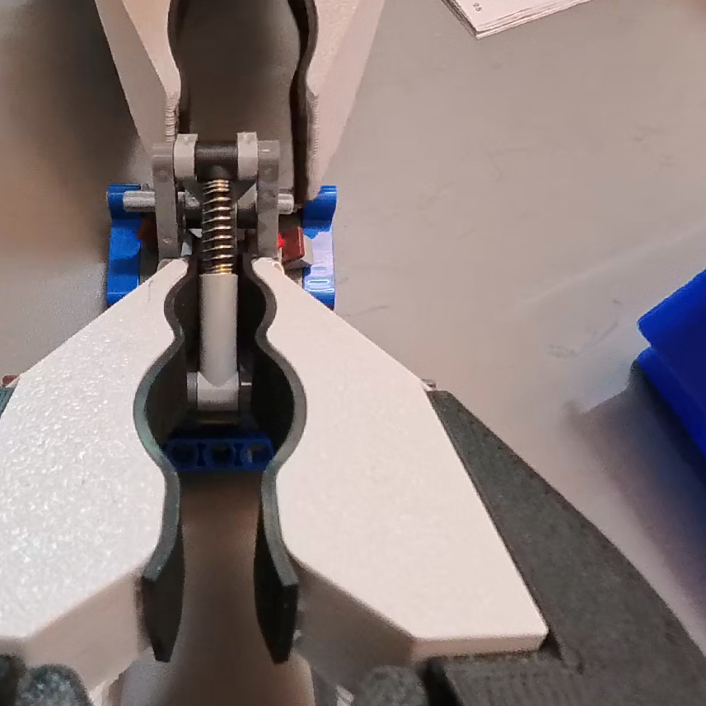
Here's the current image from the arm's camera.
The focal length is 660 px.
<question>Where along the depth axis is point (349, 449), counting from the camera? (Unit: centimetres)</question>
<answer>It's 8.7 centimetres away.</answer>
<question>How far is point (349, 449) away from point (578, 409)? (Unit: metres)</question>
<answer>Just about 0.130 metres.</answer>
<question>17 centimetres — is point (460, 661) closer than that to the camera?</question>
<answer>yes</answer>
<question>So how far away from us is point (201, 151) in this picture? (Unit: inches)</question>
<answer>It's roughly 4.8 inches from the lens.</answer>
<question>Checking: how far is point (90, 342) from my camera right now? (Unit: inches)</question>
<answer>3.8 inches or so.</answer>
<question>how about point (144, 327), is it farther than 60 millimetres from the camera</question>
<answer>yes</answer>
